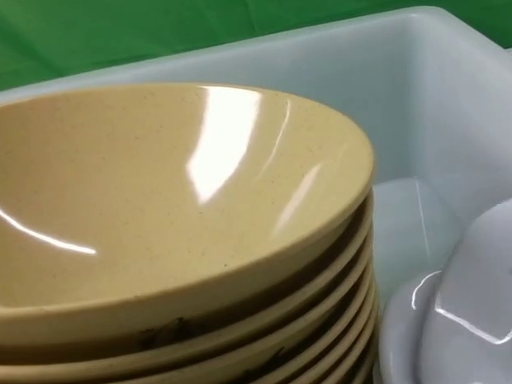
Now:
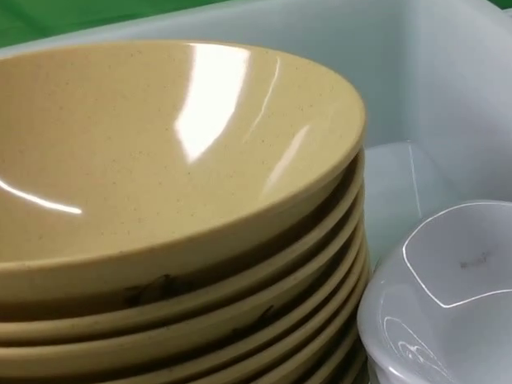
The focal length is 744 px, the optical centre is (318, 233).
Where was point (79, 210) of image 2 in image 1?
[93, 251]
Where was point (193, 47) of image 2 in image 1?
[206, 90]
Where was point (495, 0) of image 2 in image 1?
[499, 40]
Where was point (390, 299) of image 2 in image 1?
[399, 339]
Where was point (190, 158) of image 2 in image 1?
[202, 198]
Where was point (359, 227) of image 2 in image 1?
[369, 268]
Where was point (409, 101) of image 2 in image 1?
[415, 138]
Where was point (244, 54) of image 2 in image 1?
[256, 96]
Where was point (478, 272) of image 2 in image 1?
[486, 312]
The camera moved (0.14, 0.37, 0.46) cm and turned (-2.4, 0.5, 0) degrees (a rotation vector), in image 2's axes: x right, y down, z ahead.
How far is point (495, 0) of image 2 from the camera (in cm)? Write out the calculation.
Match in image 1: (499, 40)
Lens distortion: small
With the camera's turn undone = (499, 40) rotated by (2.4, -0.5, 0) degrees = (494, 7)
Shift in y = 7 - 0 = 7 px, too small to triangulate
Depth by eye ~ 65.2 cm
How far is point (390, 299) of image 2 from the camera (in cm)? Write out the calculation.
Match in image 1: (399, 339)
Lens distortion: small
With the camera's turn undone = (399, 339) rotated by (2.4, -0.5, 0) degrees = (392, 307)
Shift in y = 307 - 299 = 8 px, too small to triangulate
Depth by eye ~ 29.2 cm
